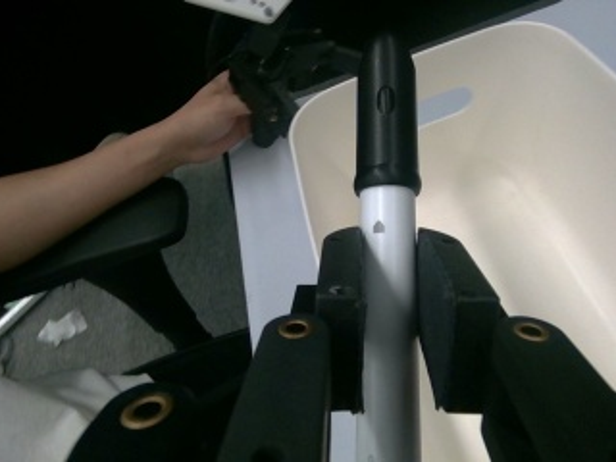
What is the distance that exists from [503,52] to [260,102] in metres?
0.207

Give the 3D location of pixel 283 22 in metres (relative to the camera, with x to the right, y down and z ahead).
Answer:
(-0.020, -0.180, 0.362)

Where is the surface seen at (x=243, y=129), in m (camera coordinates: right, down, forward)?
(-0.066, -0.106, 0.447)

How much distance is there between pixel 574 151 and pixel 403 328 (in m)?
0.263

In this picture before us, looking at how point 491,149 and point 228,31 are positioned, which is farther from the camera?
point 228,31

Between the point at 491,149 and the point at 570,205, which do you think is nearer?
the point at 570,205

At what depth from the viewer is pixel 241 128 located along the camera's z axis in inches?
17.46

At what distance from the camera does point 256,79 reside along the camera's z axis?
379 millimetres

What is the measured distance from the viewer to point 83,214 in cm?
43.1

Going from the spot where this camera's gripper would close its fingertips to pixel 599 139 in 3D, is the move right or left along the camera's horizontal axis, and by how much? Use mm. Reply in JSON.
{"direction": "right", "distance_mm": 165}

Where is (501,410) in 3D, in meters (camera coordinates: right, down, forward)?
(0.028, 0.026, 0.059)

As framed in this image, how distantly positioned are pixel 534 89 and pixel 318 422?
0.996 ft

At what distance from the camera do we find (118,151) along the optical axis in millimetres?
425

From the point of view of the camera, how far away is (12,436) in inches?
13.75

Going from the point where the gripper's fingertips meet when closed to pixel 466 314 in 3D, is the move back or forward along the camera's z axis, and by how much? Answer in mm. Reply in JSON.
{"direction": "back", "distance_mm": 44}

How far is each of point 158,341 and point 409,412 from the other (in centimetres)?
123.5

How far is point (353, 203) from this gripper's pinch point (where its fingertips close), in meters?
0.235

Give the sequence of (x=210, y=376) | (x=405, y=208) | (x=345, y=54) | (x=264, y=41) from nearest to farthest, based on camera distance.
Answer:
(x=405, y=208) → (x=264, y=41) → (x=345, y=54) → (x=210, y=376)

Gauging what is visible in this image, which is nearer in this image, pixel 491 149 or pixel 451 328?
pixel 451 328

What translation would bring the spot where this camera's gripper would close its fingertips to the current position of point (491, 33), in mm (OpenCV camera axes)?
(99, -134, 148)

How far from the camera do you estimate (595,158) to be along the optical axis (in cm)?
25.7

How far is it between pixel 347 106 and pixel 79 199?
28.7 centimetres

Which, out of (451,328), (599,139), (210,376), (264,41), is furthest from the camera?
(210,376)

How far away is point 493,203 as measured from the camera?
1.133 feet

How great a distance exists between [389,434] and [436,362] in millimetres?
19

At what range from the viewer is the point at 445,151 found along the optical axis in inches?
13.12

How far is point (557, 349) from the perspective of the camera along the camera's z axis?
58mm
